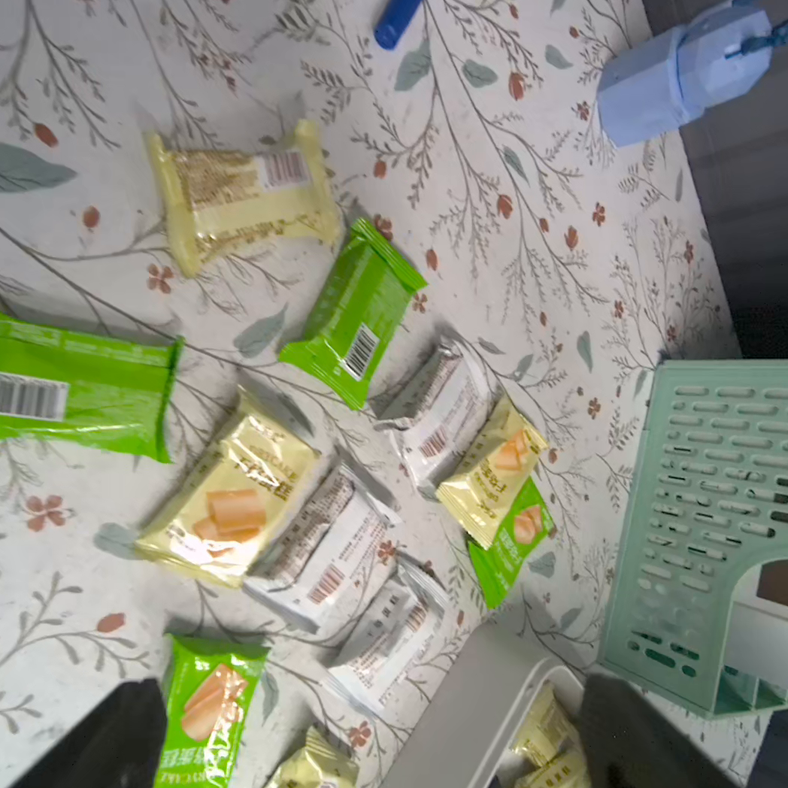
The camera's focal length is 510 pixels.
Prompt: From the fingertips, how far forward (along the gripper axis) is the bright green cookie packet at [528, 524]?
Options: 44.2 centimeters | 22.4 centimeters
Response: 22.4 centimeters

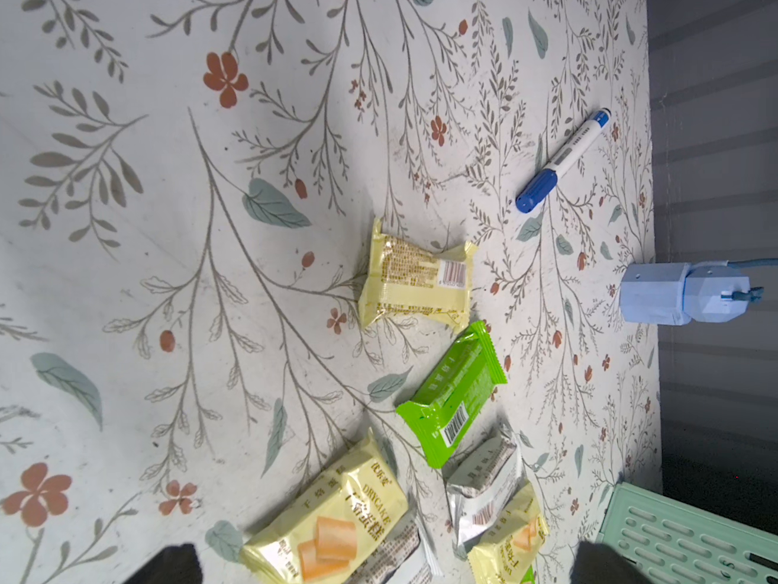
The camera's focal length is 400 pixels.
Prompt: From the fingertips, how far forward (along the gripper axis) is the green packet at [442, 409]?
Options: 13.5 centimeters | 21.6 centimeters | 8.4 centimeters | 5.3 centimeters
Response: 13.5 centimeters

